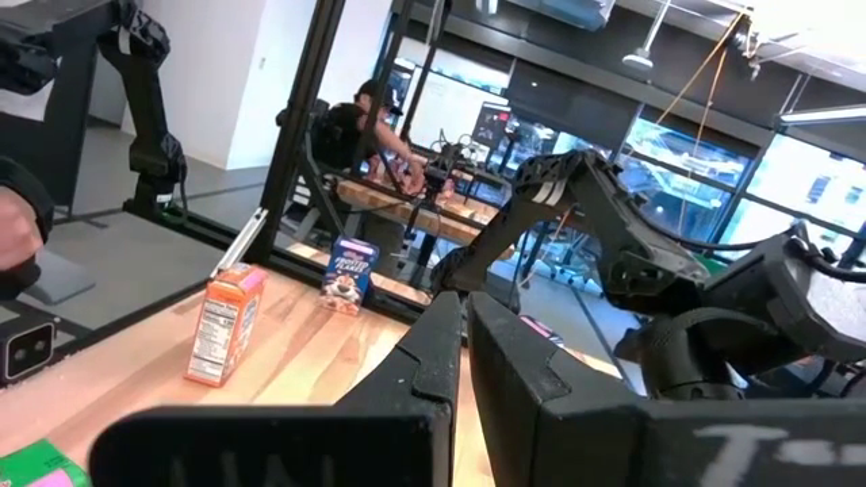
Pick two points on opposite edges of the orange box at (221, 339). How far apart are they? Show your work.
Physical span ≈ 13.7 cm
Opposite edges: (209, 385), (242, 263)
Span in the image = √((242 − 209)² + (385 − 263)²) = 126 px
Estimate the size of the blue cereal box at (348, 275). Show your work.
Physical span ≈ 12.6 cm
Opposite edges: (338, 310), (358, 241)
Span in the image = √((358 − 338)² + (310 − 241)²) = 72 px
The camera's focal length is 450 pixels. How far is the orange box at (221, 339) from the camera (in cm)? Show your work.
Distance from the camera = focal length × physical span ÷ span in the image = 450 × 13.7 ÷ 126 = 48.9 cm
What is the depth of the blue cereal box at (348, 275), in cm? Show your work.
Distance from the camera = focal length × physical span ÷ span in the image = 450 × 12.6 ÷ 72 = 78.8 cm
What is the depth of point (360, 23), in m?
4.076
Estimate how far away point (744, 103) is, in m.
4.247
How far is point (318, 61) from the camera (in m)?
0.723
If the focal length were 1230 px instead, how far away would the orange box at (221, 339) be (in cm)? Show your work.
Distance from the camera = focal length × physical span ÷ span in the image = 1230 × 13.7 ÷ 126 = 133.7 cm
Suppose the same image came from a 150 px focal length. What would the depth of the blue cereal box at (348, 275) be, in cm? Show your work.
Distance from the camera = focal length × physical span ÷ span in the image = 150 × 12.6 ÷ 72 = 26.2 cm
